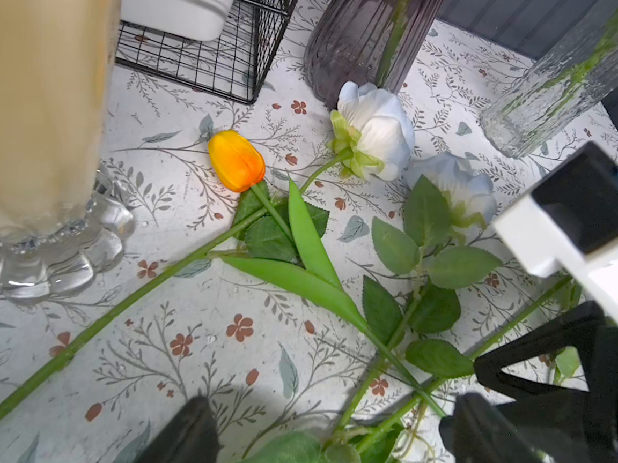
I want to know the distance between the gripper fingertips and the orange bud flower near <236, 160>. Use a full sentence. From the end effector fingertips to the orange bud flower near <236, 160> it is 7.5 in.
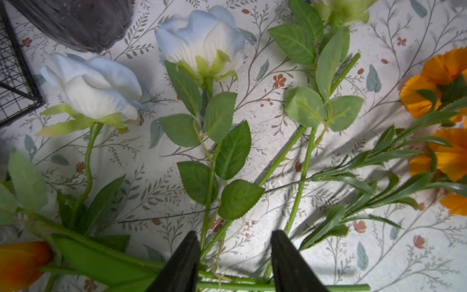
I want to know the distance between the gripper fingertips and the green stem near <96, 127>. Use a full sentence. From the end effector fingertips to the green stem near <96, 127> it is 6.3 in.
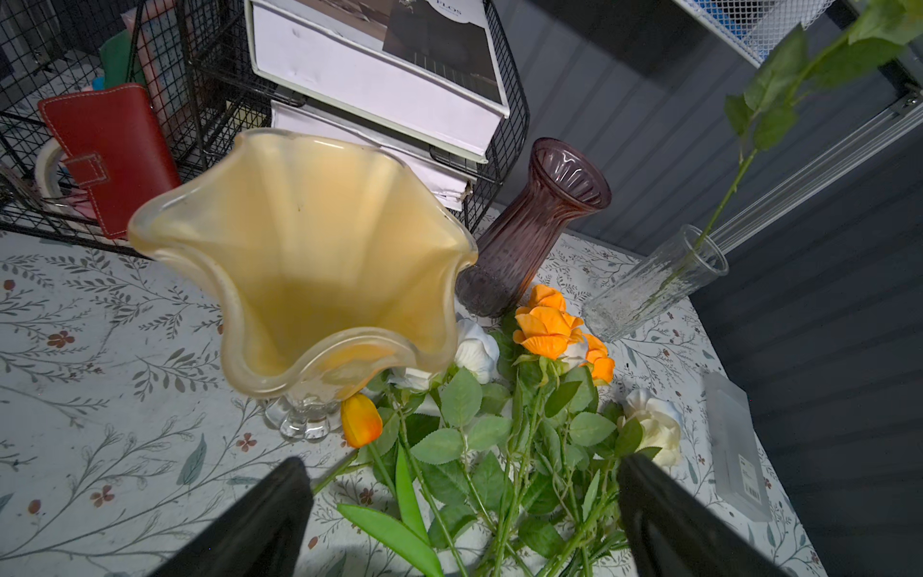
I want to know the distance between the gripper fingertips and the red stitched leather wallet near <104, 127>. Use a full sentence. From the end effector fingertips to the red stitched leather wallet near <104, 127> it is 14.6 in.
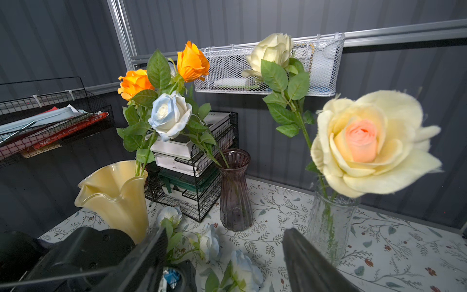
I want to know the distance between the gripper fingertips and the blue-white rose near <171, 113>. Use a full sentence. From the end effector fingertips to the blue-white rose near <171, 113> it is 9.1 in.
